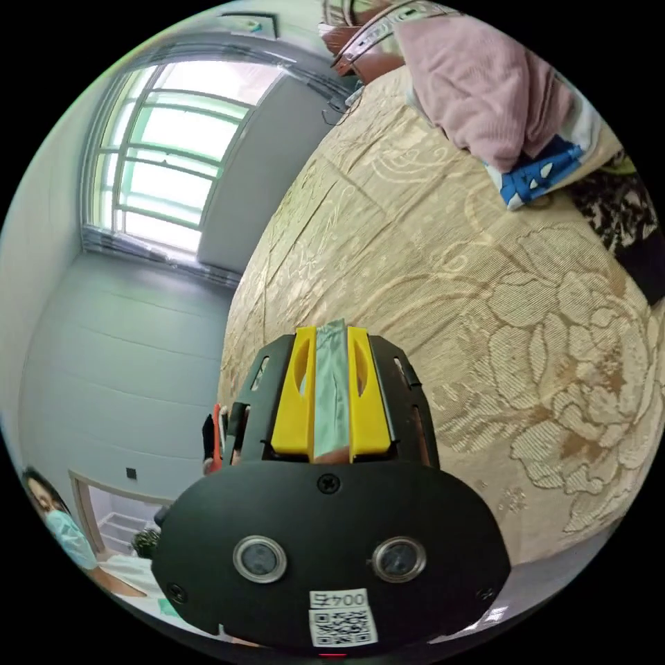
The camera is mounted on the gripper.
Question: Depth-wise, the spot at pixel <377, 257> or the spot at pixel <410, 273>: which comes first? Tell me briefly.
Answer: The spot at pixel <410, 273>, by the look of it.

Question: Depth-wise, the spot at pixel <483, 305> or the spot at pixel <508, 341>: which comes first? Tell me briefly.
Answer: The spot at pixel <508, 341>, by the look of it.

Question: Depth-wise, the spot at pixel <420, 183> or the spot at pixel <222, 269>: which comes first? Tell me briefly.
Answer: The spot at pixel <420, 183>, by the look of it.

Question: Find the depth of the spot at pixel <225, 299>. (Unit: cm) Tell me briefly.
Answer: It's about 263.0 centimeters away.

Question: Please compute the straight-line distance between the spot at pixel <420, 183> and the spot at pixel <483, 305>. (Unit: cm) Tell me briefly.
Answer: They're about 27.4 centimeters apart.

